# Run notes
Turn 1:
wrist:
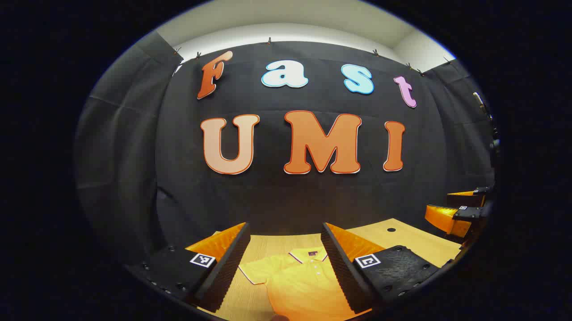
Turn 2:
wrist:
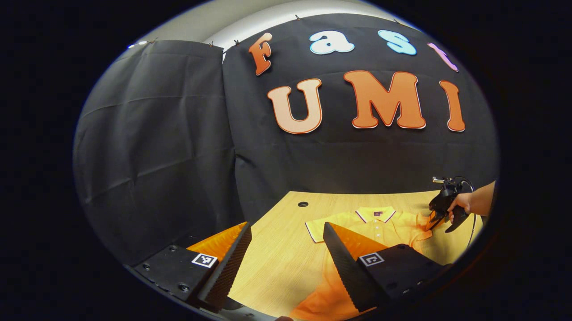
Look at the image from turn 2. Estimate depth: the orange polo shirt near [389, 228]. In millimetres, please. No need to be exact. 364 millimetres
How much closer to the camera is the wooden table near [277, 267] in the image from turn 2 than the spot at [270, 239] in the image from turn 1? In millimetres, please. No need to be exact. 313 millimetres
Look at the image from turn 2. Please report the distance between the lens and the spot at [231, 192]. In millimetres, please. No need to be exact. 827 millimetres
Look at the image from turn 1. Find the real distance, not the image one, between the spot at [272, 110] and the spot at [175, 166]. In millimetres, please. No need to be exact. 608 millimetres
